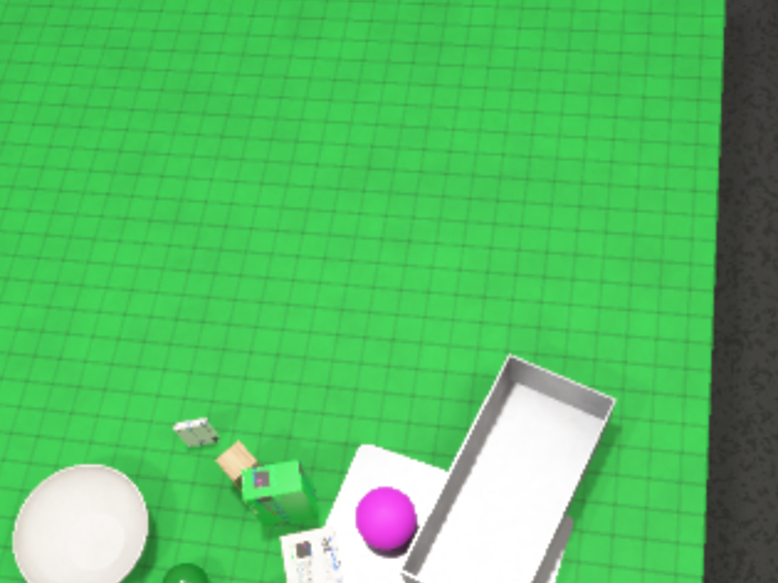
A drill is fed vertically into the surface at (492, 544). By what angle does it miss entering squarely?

0°

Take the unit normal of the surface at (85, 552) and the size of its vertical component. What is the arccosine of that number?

1°

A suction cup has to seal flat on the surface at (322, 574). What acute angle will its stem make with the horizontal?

90°

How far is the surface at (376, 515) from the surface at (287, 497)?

7.9cm

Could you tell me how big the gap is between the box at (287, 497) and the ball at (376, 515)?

3.8cm

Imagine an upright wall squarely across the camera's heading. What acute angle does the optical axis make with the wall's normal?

62°

